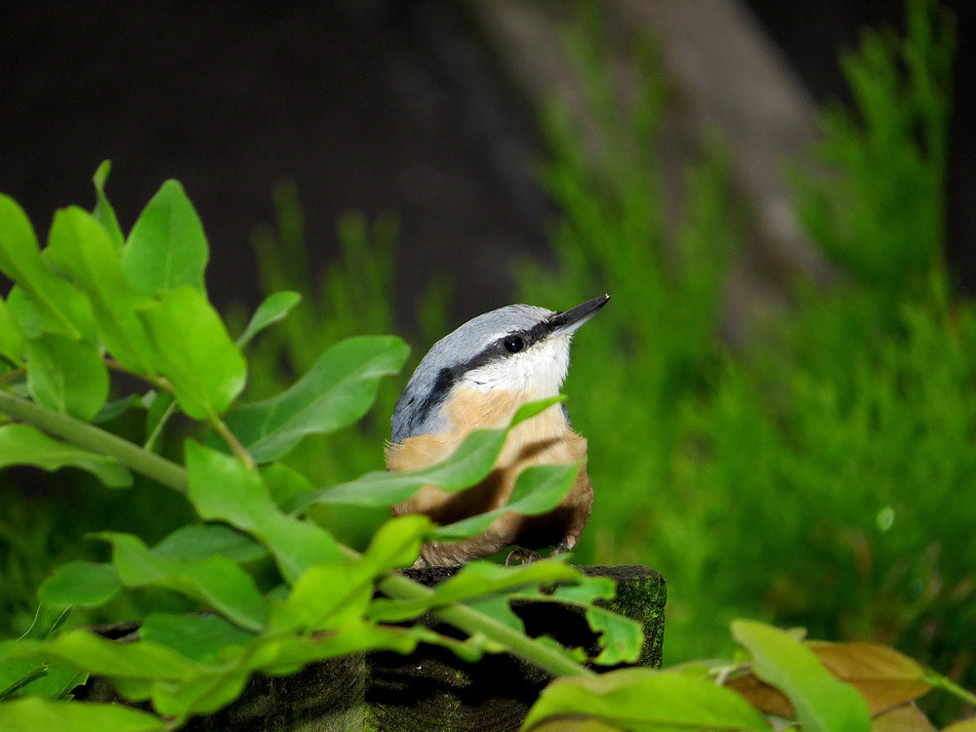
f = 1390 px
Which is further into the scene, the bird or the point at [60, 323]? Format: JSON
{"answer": "bird"}
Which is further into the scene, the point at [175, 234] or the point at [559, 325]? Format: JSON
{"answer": "point at [559, 325]"}
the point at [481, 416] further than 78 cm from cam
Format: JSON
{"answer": false}
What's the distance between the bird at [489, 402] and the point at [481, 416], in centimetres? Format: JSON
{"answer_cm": 0.6}
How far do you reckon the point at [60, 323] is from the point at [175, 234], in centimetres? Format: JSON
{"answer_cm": 2.2}
